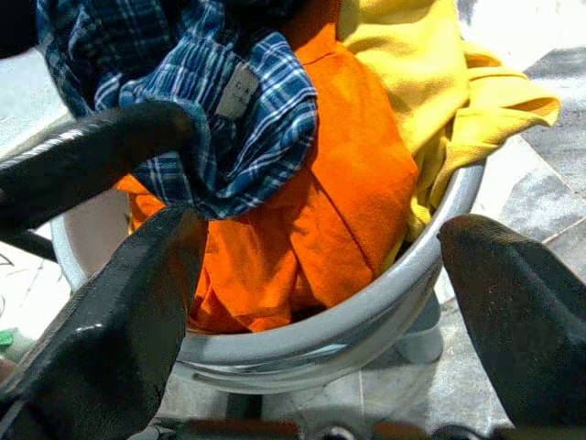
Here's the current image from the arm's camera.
The straight-line distance between the round grey plastic laundry basket @ column 366, row 313 and pixel column 517, row 26 is 103 centimeters.
Looking through the camera, pixel column 71, row 225 is about 29 centimeters away.
Between pixel column 385, row 218 and pixel column 132, row 354, the distance is 18 centimeters.
The range from the camera to pixel column 320, row 85 is 22 centimeters.
The 3D distance between pixel column 515, row 326 and pixel column 251, row 181 comes to 16 centimeters.
Between pixel column 251, row 181 and pixel column 515, row 326, the one that lies farther from the camera is pixel column 251, row 181.
